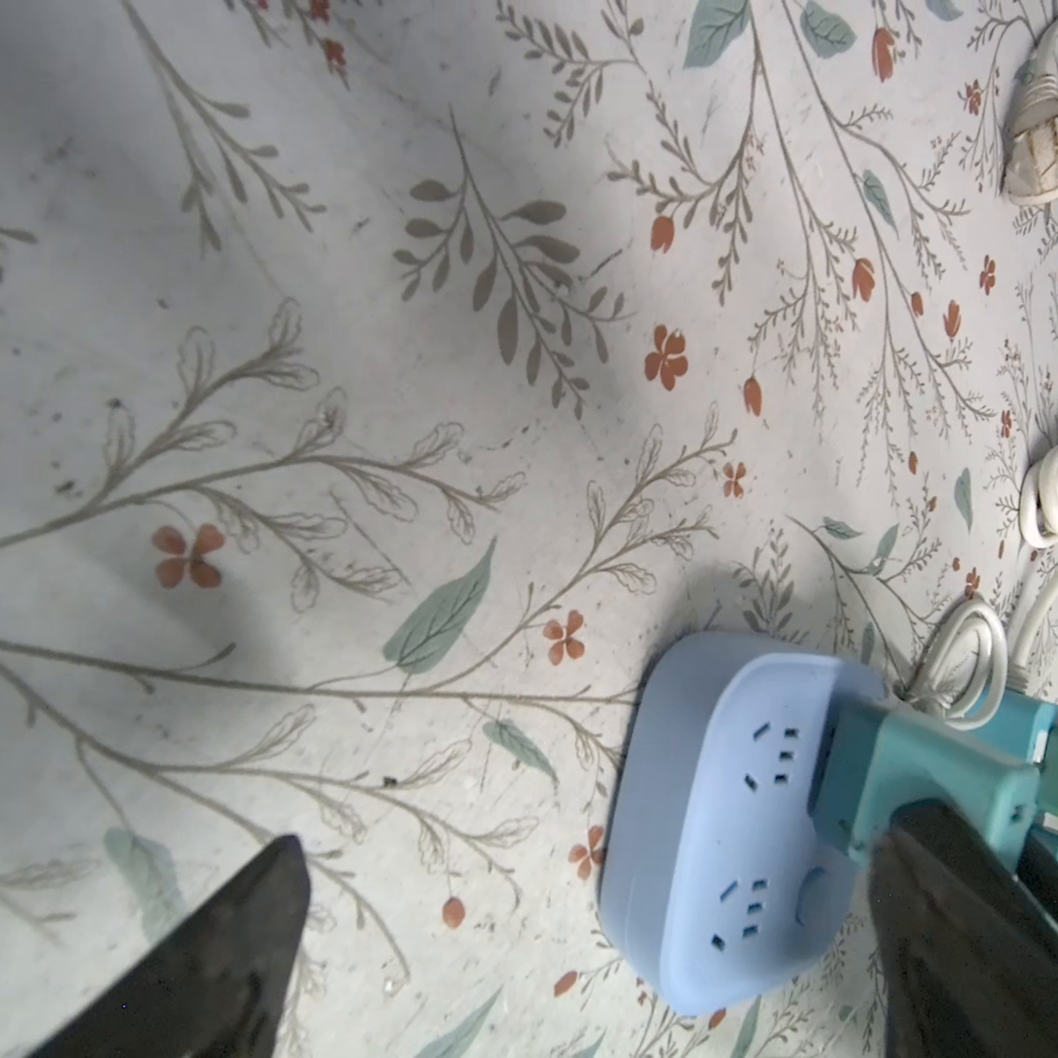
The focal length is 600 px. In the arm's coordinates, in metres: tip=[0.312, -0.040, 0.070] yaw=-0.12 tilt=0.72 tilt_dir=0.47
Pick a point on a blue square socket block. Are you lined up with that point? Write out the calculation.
Blue square socket block: at (724, 901)
Going straight down, the gripper lands at: (435, 739)
Gap right in the image ≈ 0.071 m
Gap up in the image ≈ -0.051 m
Image right, in the arm's axes = (cos(yaw), sin(yaw)) = (cos(-0.12), sin(-0.12)) = (0.993, -0.120)
Image up, in the arm's axes = (-sin(yaw), cos(yaw)) = (0.120, 0.993)
Move = gap right · image right + gap up · image up = 0.071 · (0.993, -0.120) + (-0.051) · (0.120, 0.993) = (0.064, -0.059) m
Goal = tip + move = (0.312, -0.040) + (0.064, -0.059) = (0.376, -0.099) m
Distance to move = √(0.064² + (-0.059)²) = 0.087 m
Lined up (within 0.02 m)? 0.087 ≥ 0.02, so no
